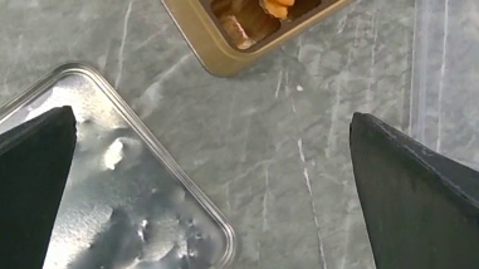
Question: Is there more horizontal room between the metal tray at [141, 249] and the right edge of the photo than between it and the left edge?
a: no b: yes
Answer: b: yes

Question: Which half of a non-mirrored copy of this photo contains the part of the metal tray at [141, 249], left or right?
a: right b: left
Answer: b: left

